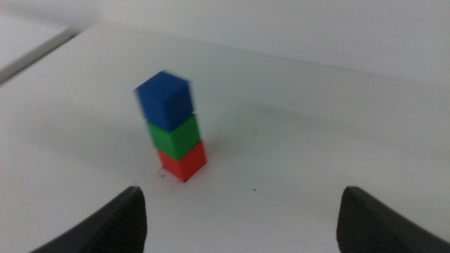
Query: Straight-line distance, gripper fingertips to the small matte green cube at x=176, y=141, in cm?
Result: 31.2 cm
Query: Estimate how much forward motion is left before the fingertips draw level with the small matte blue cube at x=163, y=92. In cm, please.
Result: 27.7 cm
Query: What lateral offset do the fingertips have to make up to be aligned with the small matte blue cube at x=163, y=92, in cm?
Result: left: 8.1 cm
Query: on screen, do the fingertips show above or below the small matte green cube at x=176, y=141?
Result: below
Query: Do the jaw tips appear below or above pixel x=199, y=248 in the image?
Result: above
